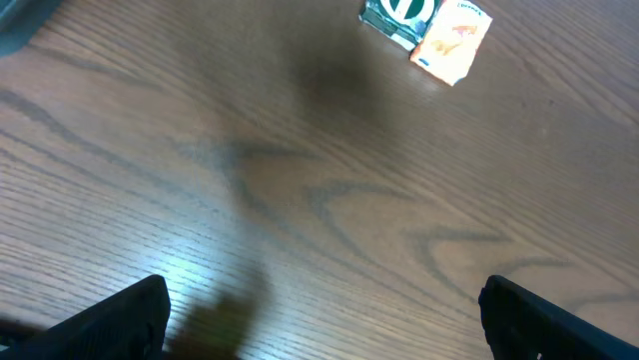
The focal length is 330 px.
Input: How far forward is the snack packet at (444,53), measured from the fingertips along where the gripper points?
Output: Roughly 24.8 cm.
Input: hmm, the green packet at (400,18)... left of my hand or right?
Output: Pretty sure it's right.
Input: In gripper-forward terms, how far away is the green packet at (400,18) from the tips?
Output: 25.6 cm from the fingertips.
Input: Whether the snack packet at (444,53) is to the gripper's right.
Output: Yep.
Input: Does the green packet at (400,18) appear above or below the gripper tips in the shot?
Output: The green packet at (400,18) appears above the gripper tips in the shot.
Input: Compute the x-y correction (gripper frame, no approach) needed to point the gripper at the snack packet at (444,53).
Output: Move 11.4 cm right and 4.7 cm up.
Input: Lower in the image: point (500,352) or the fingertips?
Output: Point (500,352) is lower in the image.
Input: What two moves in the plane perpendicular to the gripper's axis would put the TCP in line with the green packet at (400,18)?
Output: You'd move 7.2 cm right and 7.6 cm up.
